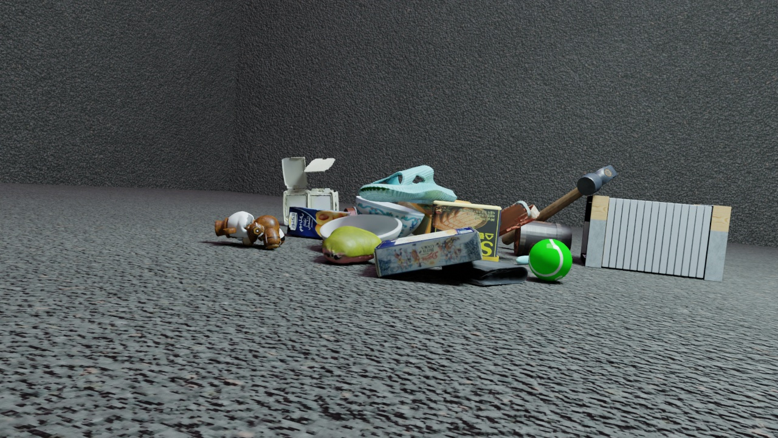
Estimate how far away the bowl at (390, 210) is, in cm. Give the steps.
Edge pixels: (355, 206), (418, 226)
Physical size across the view ≈ 13.7 cm
Apparent size = √((418 - 355)² + (226 - 206)²) = 66 px
Focal length ≈ 560 px
Distance = focal length · physical size / apparent size = 560 · 13.7 / 66 = 116.2 cm
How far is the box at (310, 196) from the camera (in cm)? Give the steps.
Edge pixels: (287, 157), (287, 225)
Physical size across the view ≈ 17.2 cm
Apparent size = 225 - 157 = 68 px
Distance = focal length · physical size / apparent size = 560 · 17.2 / 68 = 141.6 cm
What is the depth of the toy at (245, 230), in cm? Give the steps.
Edge pixels: (214, 222), (284, 235)
Physical size across the view ≈ 12.4 cm
Apparent size = √((284 - 214)² + (235 - 222)²) = 71 px
Distance = focal length · physical size / apparent size = 560 · 12.4 / 71 = 97.8 cm
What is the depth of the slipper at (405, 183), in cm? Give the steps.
Edge pixels: (358, 192), (454, 192)
Physical size across the view ≈ 19.0 cm
Apparent size = 454 - 358 = 96 px
Distance = focal length · physical size / apparent size = 560 · 19.0 / 96 = 110.8 cm
